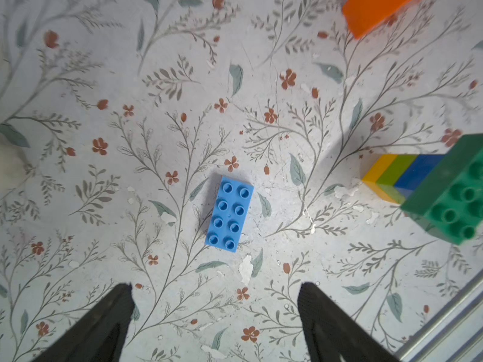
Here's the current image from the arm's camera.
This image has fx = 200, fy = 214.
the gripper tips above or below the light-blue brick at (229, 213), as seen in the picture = Below
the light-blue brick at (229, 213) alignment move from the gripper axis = Right by 0.008 meters, down by 0.026 meters
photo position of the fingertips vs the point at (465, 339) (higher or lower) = Higher
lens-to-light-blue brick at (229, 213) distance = 0.193 meters
